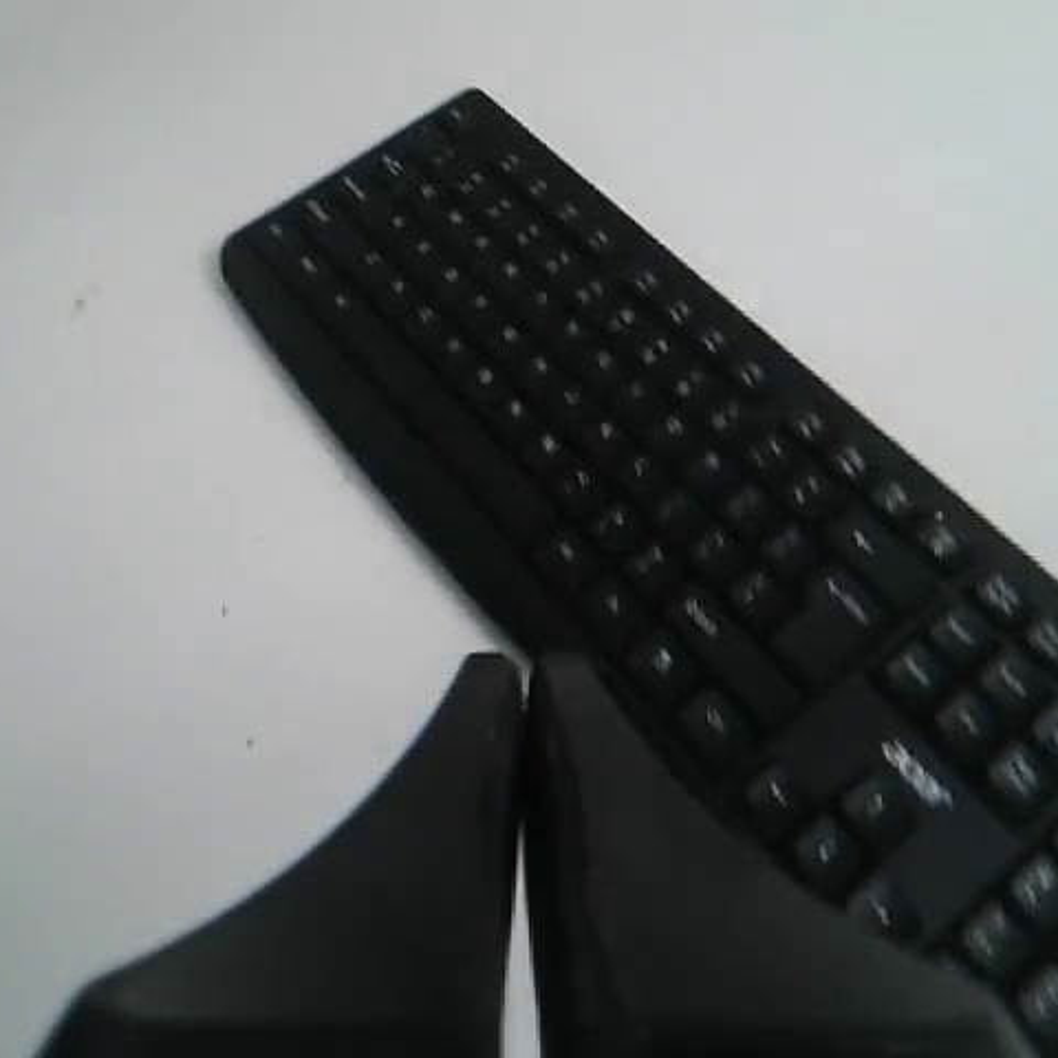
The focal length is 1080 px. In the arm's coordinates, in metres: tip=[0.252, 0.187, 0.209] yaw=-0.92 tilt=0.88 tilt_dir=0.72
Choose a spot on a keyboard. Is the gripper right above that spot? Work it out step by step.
Keyboard: pixel (867, 682)
Where the gripper would land: (560, 992)
Gap right in the image ≈ 0.095 m
Gap up in the image ≈ 0.086 m
Image right, in the arm's axes = (cos(yaw), sin(yaw)) = (cos(-0.92), sin(-0.92)) = (0.606, -0.796)
Image up, in the arm's axes = (-sin(yaw), cos(yaw)) = (0.796, 0.606)
Move = gap right * image right + gap up * image up = 0.095 * (0.606, -0.796) + 0.086 * (0.796, 0.606) = (0.126, -0.024) m
Target = tip + move = (0.252, 0.187) + (0.126, -0.024) = (0.378, 0.163) m
Distance to move = sqrt(0.126^2 + (-0.024)^2) = 0.128 m
Lined up (within 0.02 m)? 0.128 >= 0.02, so no
